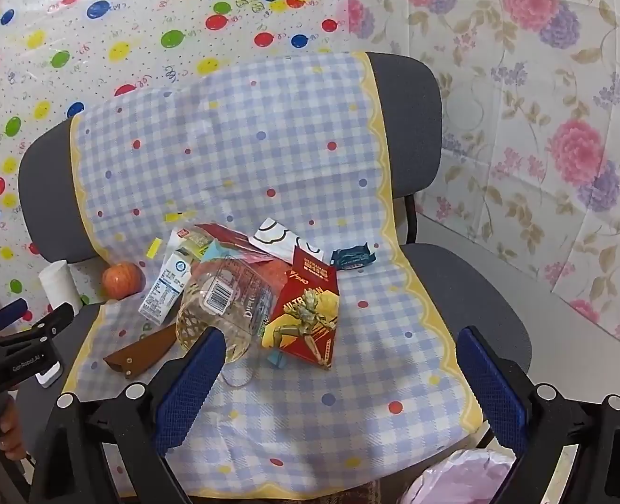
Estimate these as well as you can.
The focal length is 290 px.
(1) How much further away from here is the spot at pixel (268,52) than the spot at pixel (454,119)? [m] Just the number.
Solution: 0.076
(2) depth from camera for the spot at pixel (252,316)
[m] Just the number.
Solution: 0.325
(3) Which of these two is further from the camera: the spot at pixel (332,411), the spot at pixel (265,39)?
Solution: spot at pixel (265,39)
